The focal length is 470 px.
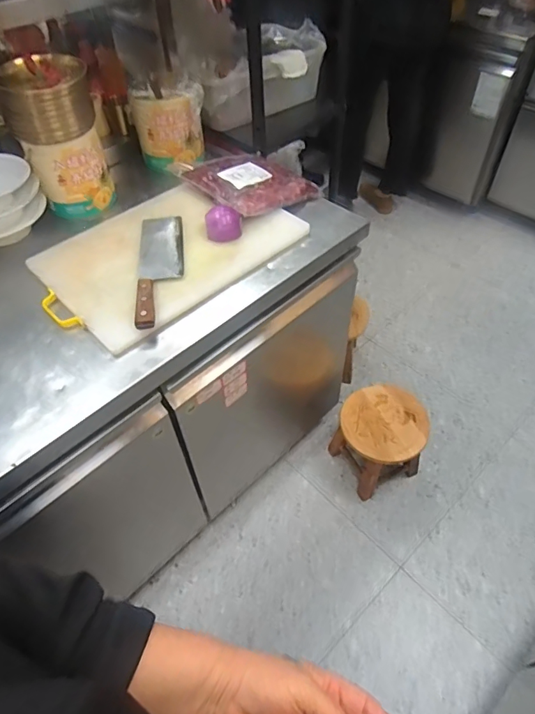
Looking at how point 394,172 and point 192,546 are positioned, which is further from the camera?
point 394,172

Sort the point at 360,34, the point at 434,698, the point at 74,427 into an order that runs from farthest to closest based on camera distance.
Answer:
1. the point at 360,34
2. the point at 434,698
3. the point at 74,427

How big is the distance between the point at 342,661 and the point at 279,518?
39.6 cm

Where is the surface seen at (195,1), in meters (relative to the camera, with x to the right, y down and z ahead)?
(-0.185, -0.913, 1.210)

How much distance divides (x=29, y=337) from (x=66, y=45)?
2.664 ft

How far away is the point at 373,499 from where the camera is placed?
1443 millimetres

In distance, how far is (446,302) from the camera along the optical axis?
197.5 centimetres

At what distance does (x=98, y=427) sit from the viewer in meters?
0.738

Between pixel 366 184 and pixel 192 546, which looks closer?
pixel 192 546

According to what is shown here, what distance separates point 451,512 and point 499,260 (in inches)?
51.36

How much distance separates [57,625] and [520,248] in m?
2.393

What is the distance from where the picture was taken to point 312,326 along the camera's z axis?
47.62 inches

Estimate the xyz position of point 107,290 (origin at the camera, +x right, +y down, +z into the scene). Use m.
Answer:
(-0.292, -0.122, 0.859)

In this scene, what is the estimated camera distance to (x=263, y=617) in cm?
124.3

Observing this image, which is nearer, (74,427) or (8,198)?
(74,427)

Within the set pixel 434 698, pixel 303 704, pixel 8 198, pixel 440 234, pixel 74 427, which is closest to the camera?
pixel 303 704

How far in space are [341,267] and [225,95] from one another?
537 mm

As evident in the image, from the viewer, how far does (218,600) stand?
1.272m

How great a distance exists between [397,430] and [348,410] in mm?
147

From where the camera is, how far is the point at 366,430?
1320mm

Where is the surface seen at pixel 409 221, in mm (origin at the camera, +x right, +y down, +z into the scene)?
(701, -666, 2323)

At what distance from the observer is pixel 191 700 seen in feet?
1.117

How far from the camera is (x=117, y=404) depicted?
0.742 meters
